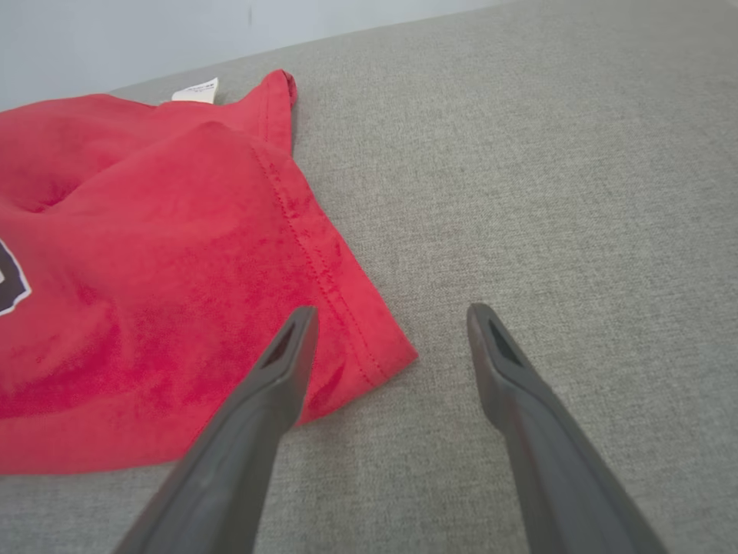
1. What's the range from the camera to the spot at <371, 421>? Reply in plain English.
Maybe 4.7 inches.
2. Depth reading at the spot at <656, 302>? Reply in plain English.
Roughly 4.7 inches.
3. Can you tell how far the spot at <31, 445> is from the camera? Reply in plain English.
It's 5.3 inches away.
